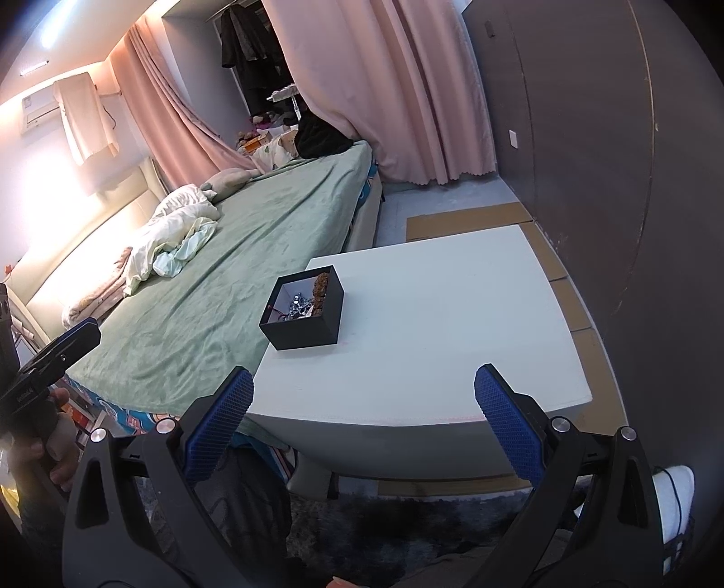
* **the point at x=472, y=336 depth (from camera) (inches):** 13
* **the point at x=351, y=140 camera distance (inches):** 60
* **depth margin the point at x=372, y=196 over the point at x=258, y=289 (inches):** 32
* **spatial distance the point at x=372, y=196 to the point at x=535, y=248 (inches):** 34
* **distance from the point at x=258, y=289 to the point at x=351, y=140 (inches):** 52
